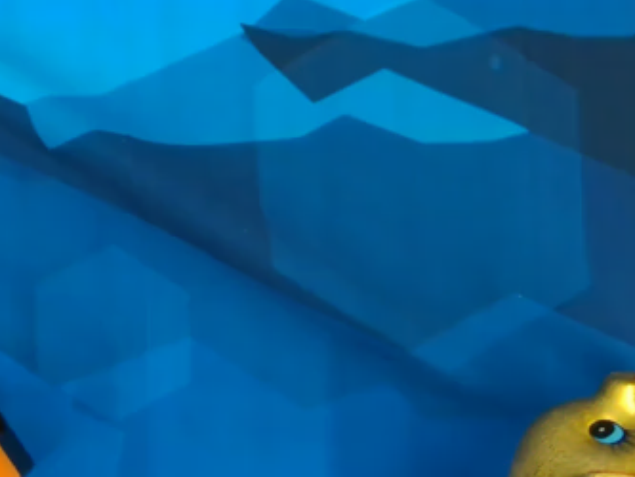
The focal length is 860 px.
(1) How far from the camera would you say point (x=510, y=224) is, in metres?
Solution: Point (x=510, y=224) sits about 0.449 metres away.
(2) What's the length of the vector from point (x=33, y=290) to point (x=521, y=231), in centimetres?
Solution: Around 25.1 centimetres.
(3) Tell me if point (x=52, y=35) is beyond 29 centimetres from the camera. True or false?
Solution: true
